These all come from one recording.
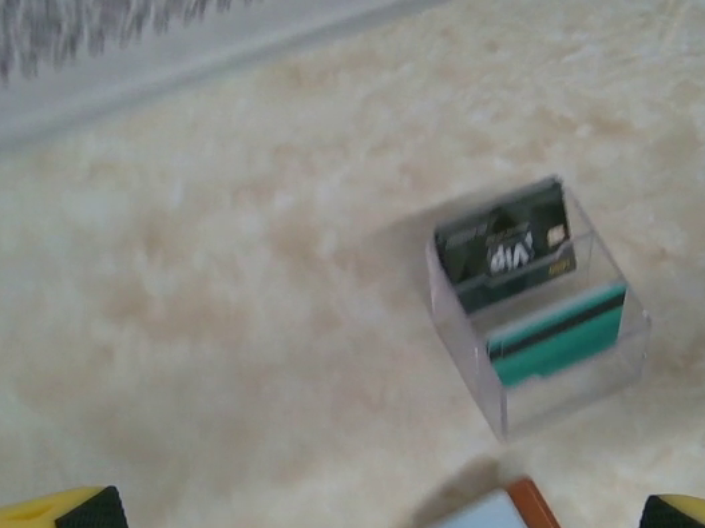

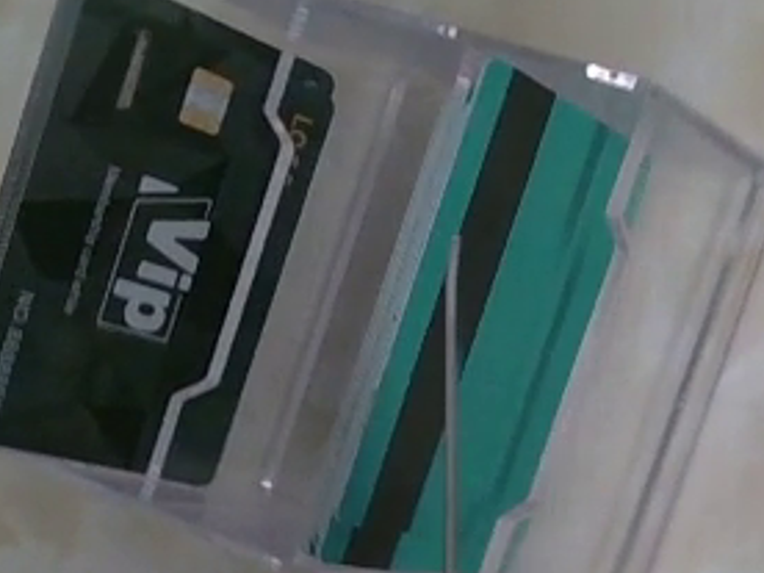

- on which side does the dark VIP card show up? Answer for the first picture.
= right
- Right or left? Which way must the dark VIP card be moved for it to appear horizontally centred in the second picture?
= right
